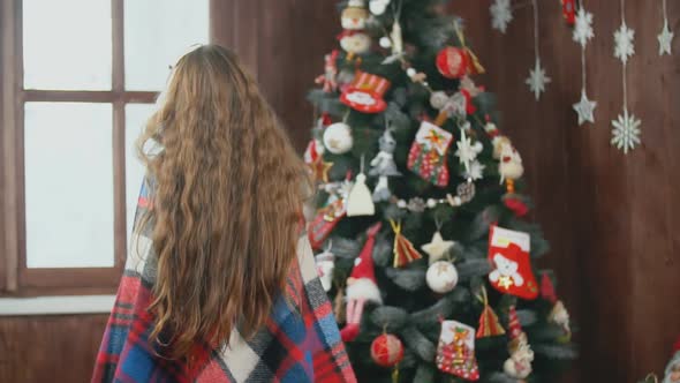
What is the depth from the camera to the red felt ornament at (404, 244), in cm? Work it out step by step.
Edge pixels: (399, 221), (403, 266)
True size across the line of sight ≈ 13.5 cm
Apparent size = √((403 - 399)² + (266 - 221)²) = 45 px
Focal length ≈ 990 px
Depth = focal length · true size / apparent size = 990 · 13.5 / 45 = 297.0 cm
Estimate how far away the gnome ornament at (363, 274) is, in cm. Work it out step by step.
Edge pixels: (370, 226), (357, 335)
True size across the line of sight ≈ 31.9 cm
Apparent size = √((370 - 357)² + (335 - 226)²) = 110 px
Depth = focal length · true size / apparent size = 990 · 31.9 / 110 = 287.1 cm
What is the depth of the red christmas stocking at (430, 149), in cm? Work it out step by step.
Edge pixels: (443, 128), (424, 180)
True size across the line of sight ≈ 16.3 cm
Apparent size = √((443 - 424)² + (180 - 128)²) = 55 px
Depth = focal length · true size / apparent size = 990 · 16.3 / 55 = 293.4 cm
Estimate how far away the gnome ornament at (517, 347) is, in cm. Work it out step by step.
Edge pixels: (514, 305), (507, 374)
True size across the line of sight ≈ 20.6 cm
Apparent size = √((514 - 507)² + (374 - 305)²) = 69 px
Depth = focal length · true size / apparent size = 990 · 20.6 / 69 = 295.6 cm
